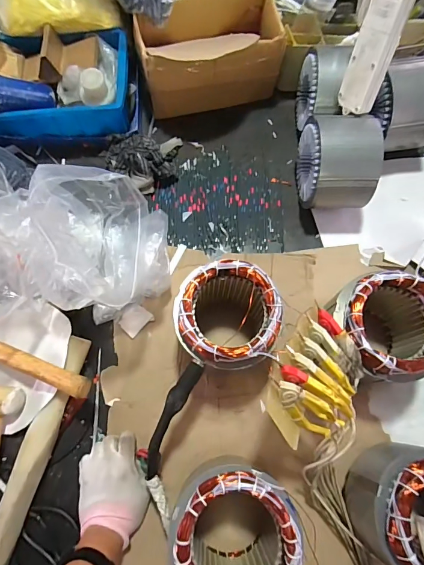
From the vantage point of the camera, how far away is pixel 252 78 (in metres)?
0.748

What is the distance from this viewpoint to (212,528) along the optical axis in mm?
532

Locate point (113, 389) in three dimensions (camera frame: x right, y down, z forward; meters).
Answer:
(-0.167, 0.181, 0.601)

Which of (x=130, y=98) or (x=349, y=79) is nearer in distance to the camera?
(x=349, y=79)

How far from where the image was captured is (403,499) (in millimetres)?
411

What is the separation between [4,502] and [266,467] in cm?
39.5

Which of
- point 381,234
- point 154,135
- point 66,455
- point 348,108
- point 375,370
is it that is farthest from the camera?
point 154,135

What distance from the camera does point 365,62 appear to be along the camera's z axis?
0.574 metres

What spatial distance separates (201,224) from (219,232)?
0.128ft

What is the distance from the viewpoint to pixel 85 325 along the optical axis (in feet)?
2.057

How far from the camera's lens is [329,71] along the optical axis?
0.636 metres

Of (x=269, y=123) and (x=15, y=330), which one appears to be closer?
(x=15, y=330)

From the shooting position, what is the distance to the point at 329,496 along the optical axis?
522mm

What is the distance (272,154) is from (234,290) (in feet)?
1.089

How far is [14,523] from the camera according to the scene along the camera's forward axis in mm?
514

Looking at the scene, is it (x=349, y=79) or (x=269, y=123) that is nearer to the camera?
(x=349, y=79)

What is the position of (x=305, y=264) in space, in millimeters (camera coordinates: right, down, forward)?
(174, -33, 669)

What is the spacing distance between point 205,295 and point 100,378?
230mm

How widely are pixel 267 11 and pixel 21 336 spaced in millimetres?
795

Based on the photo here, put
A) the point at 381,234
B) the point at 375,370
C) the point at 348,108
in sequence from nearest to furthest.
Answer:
the point at 375,370 < the point at 348,108 < the point at 381,234

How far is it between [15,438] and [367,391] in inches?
22.90

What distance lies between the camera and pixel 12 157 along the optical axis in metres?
0.680

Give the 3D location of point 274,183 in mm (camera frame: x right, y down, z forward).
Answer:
(129, -204, 740)
